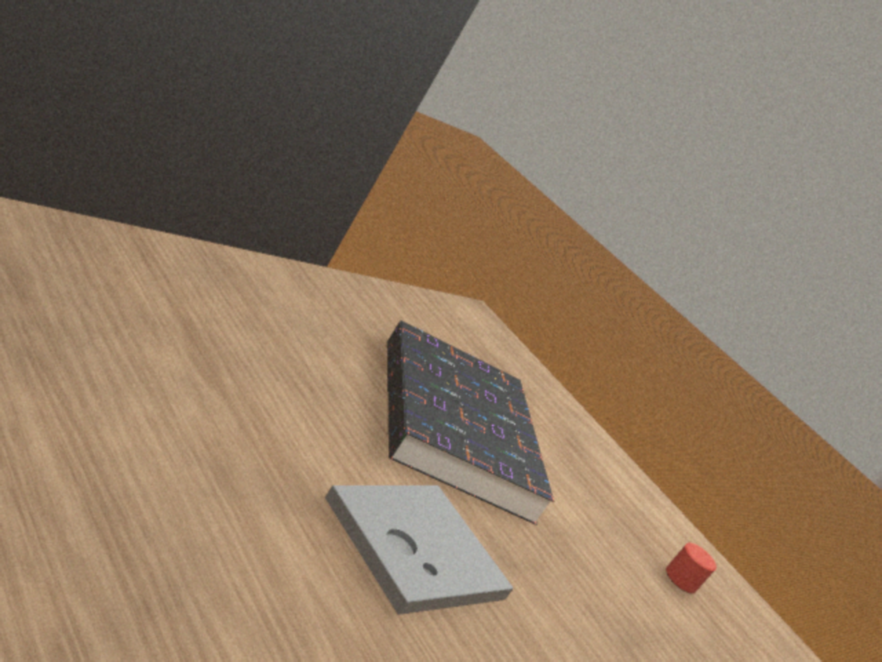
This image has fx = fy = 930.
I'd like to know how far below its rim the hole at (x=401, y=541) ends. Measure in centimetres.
0.5 centimetres
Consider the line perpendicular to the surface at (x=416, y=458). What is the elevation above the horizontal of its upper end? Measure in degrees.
1°
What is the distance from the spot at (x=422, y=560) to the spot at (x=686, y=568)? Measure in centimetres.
27.5 centimetres
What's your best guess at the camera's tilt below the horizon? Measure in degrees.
21°
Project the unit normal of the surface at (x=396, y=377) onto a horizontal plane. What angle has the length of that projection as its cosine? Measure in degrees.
2°
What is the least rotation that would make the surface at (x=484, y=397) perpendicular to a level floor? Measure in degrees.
90°
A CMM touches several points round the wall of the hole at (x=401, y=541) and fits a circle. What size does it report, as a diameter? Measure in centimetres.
2.2 centimetres
